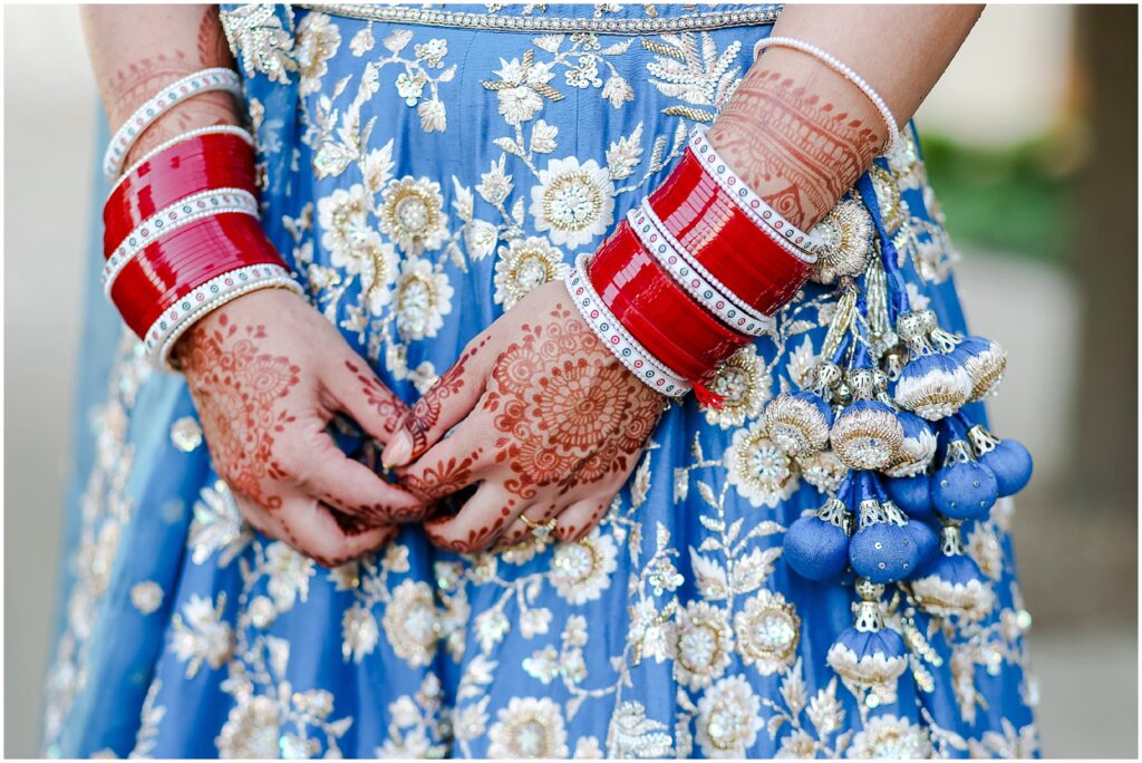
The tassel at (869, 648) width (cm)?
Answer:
To grasp the tassel at (869, 648), the gripper must open about 3.1 cm.
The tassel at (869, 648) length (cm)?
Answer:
The overall length of the tassel at (869, 648) works out to 4.9 cm.
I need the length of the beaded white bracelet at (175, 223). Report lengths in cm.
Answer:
At its longest, the beaded white bracelet at (175, 223) measures roughly 6.6 cm.
